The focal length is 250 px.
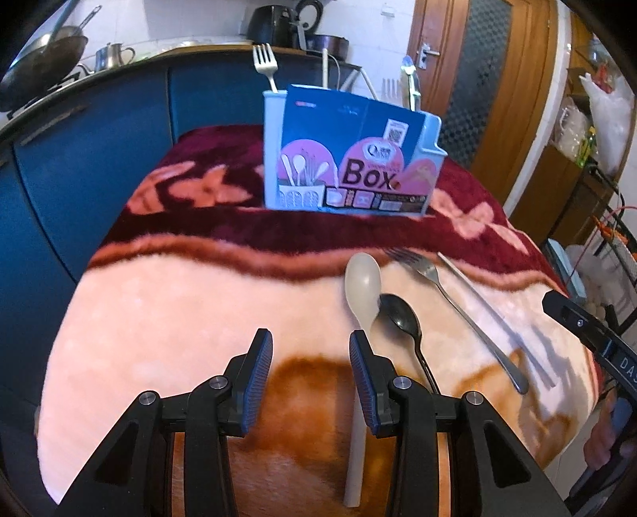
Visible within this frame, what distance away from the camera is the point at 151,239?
188mm

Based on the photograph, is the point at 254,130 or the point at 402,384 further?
the point at 254,130

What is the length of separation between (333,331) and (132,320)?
14.0 centimetres

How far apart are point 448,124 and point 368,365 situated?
1.546 meters

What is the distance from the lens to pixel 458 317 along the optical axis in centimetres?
16.6

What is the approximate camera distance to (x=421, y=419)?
0.058 m

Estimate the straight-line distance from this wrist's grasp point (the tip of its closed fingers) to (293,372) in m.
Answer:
0.024

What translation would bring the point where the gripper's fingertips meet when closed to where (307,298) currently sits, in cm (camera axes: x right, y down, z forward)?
(-0.4, -1.7, 3.5)

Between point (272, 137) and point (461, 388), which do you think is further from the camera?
point (272, 137)

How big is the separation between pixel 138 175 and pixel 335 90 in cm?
51.1

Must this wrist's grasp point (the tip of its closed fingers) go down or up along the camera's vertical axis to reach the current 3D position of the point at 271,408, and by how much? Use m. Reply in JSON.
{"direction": "down", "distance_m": 0.038}

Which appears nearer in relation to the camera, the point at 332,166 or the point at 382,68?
the point at 332,166

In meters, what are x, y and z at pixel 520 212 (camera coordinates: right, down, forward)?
(1.191, -0.344, 1.000)

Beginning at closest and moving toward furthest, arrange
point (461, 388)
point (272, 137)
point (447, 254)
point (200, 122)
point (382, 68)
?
1. point (461, 388)
2. point (272, 137)
3. point (447, 254)
4. point (200, 122)
5. point (382, 68)

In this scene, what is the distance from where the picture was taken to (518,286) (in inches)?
7.76

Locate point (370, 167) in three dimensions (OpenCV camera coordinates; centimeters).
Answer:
(5.2, -9.5, 20.5)

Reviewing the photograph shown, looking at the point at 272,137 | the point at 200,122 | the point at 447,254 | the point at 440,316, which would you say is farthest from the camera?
the point at 200,122

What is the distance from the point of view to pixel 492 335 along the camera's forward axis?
156mm

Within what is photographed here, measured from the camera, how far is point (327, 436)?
0.108 metres

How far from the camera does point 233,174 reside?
276 millimetres

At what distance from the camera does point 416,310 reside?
167 mm

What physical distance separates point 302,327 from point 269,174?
147mm

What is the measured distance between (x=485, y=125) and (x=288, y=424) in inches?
63.56

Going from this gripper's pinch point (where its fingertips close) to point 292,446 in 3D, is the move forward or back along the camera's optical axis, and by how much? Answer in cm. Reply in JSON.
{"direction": "back", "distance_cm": 2.8}

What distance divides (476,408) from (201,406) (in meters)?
0.089

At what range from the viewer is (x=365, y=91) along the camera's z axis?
1188 mm

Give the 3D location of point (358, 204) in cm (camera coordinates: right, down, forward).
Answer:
(4.6, -6.7, 23.6)
